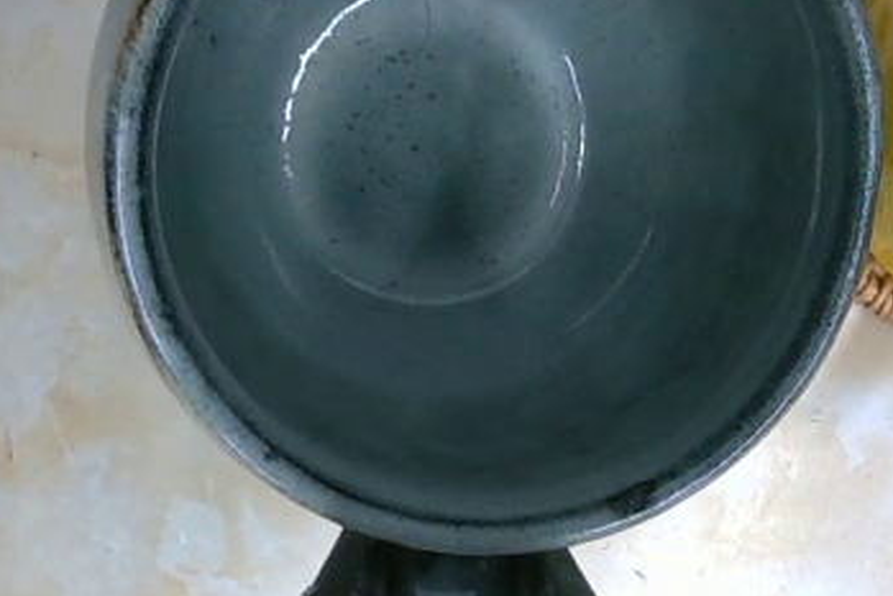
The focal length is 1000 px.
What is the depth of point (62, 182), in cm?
18.8
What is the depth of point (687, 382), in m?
0.113
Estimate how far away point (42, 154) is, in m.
0.186
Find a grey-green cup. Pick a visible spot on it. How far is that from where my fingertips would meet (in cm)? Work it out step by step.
Where the fingertips would meet: at (462, 547), depth ≈ 14.9 cm
Grey-green cup: at (484, 108), depth ≈ 12.0 cm
Forward = object depth - fingertip depth = 12.0 - 14.9 = -2.9 cm
Right of the fingertips ≈ 0.3 cm
Down from the fingertips ≈ -5.6 cm
Total distance = sqrt(forward^2 + right^2 + down^2) = sqrt((-2.9)^2 + 0.3^2 + (-5.6)^2) = 6.3 cm
